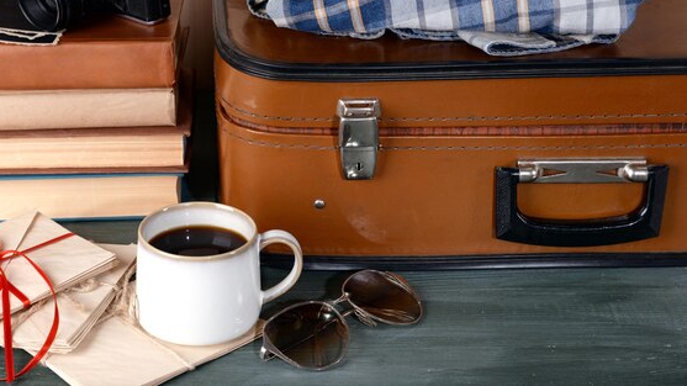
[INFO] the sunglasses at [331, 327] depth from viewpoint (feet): 4.1
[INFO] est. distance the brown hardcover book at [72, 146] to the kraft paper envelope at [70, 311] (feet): 0.6
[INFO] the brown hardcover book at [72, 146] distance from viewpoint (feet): 4.5
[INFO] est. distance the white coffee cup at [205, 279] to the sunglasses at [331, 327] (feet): 0.4
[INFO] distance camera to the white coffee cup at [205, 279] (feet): 3.9
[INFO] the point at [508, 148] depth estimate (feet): 4.2
